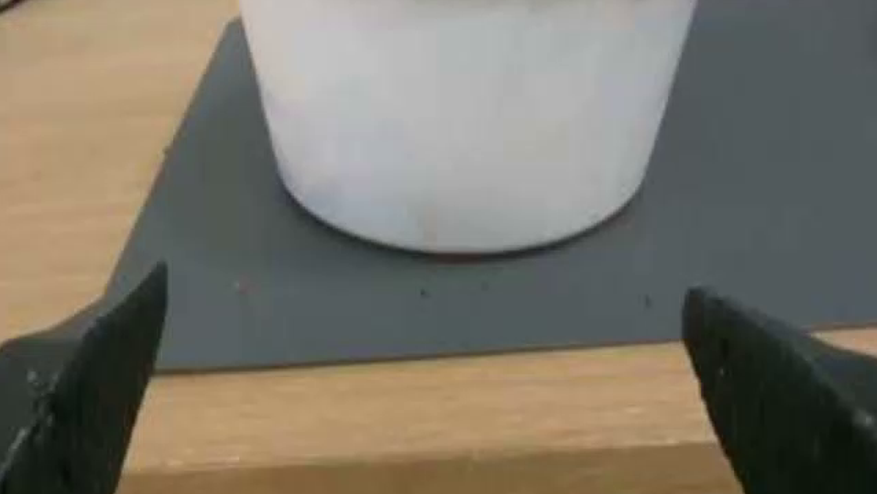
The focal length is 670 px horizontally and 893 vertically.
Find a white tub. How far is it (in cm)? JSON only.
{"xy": [465, 35], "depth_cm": 23.3}
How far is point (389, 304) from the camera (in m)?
0.270
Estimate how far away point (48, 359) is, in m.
0.095
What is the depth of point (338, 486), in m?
0.223
